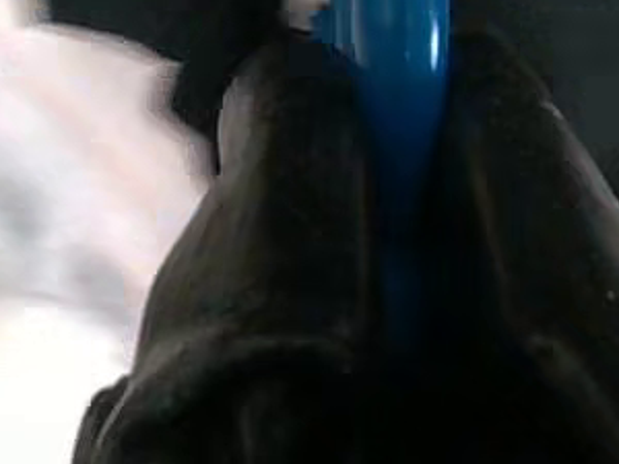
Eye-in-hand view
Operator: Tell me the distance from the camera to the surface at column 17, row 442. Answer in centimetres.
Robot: Somewhere near 64.0 cm.
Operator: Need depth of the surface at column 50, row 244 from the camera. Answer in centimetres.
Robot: 62.7 cm.
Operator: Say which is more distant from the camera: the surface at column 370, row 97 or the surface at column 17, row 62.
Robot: the surface at column 17, row 62
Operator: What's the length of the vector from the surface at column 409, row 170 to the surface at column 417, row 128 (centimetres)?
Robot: Looks like 0.4 cm.
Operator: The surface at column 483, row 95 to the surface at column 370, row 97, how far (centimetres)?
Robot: 1.0 cm
